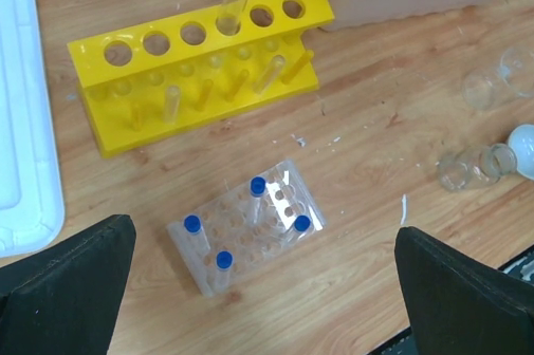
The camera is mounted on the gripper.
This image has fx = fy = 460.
If the gripper moves 50 centimetres in the direction it points, is it still short of the yellow tube rack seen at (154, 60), or not? Return a boolean. False
sideways move needed to align with the yellow tube rack? Left by 9.1 centimetres
